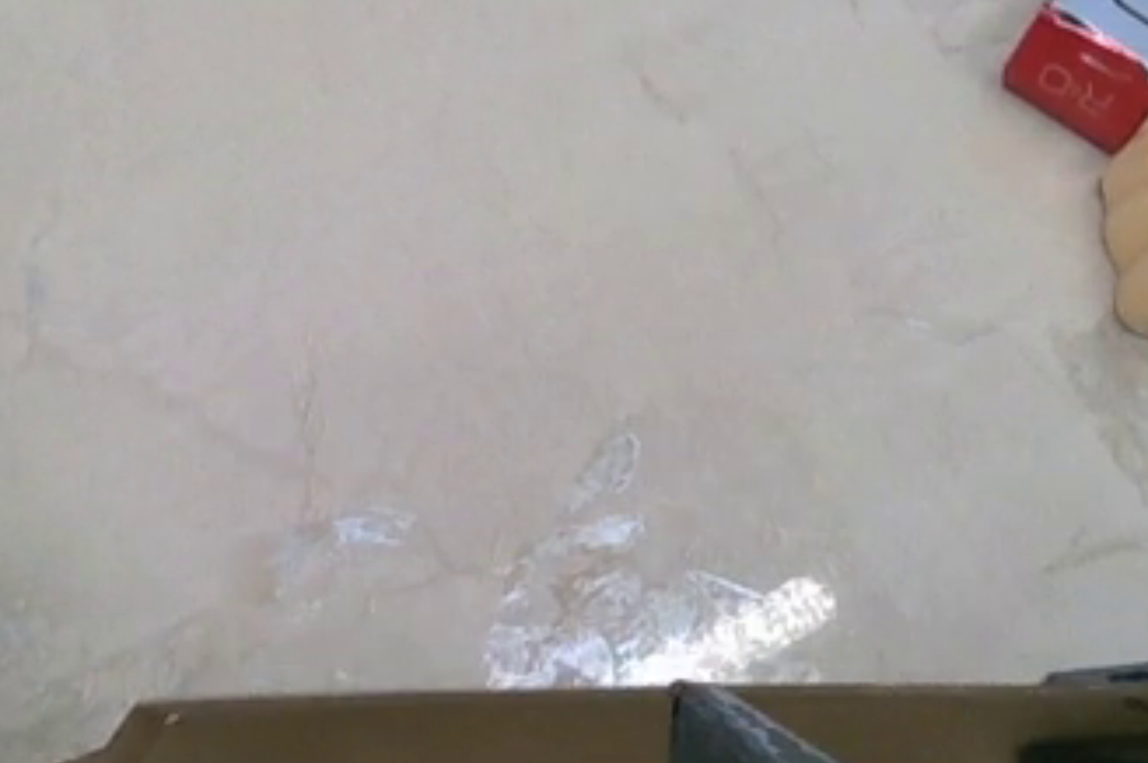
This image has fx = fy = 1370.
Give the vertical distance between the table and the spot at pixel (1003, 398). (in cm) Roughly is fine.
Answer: 0 cm.
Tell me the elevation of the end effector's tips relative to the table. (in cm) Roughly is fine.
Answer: 23 cm.
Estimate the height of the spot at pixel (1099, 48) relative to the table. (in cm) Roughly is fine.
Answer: 4 cm.
